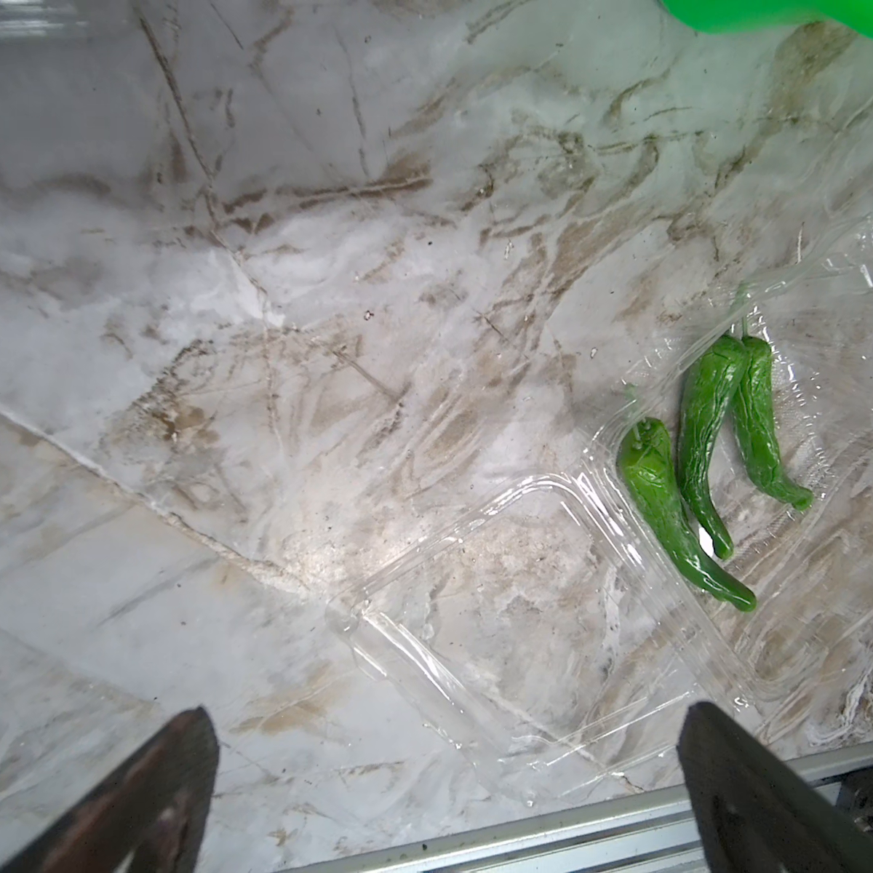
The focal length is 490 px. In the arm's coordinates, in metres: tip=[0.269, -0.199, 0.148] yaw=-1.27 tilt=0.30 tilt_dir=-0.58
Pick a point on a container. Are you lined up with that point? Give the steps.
Container: pixel (539, 628)
Spot straight below the gripper: (381, 486)
Gap right in the image ≈ 0.080 m
Gap up in the image ≈ -0.082 m
Image right, in the arm's axes = (cos(yaw), sin(yaw)) = (cos(-1.27), sin(-1.27)) = (0.296, -0.955)
Image up, in the arm's axes = (-sin(yaw), cos(yaw)) = (0.955, 0.296)
Move = gap right × image right + gap up × image up = 0.080 × (0.296, -0.955) + (-0.082) × (0.955, 0.296) = (-0.055, -0.101) m
New position = tip + move = (0.269, -0.199) + (-0.055, -0.101) = (0.214, -0.300) m
Length of the move = √((-0.055)² + (-0.101)²) = 0.115 m
Lined up (within 0.02 m)? 0.115 ≥ 0.02, so no
